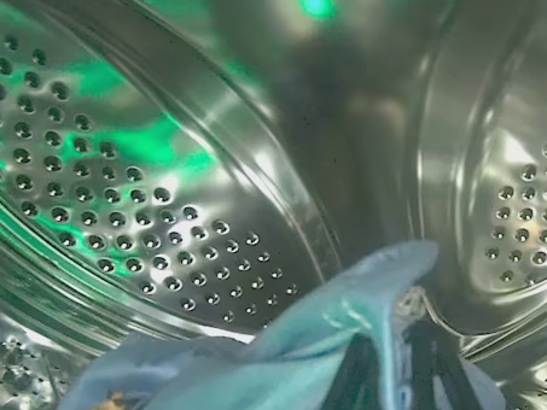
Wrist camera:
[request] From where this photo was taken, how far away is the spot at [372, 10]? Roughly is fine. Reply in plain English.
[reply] Looks like 12 in.
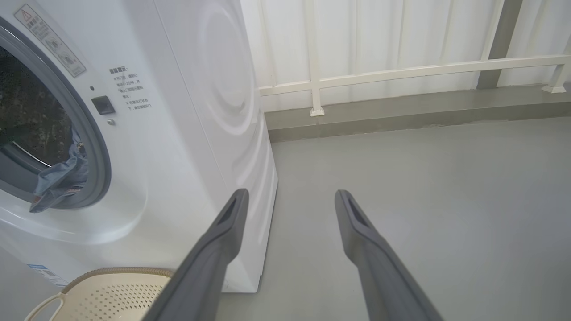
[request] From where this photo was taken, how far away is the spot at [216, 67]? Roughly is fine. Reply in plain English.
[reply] Looks like 15 in.
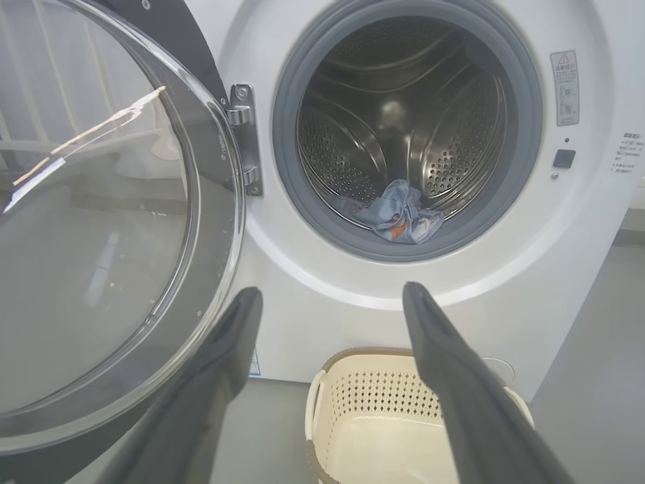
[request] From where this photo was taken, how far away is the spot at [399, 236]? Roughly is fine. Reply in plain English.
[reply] Looks like 20 in.
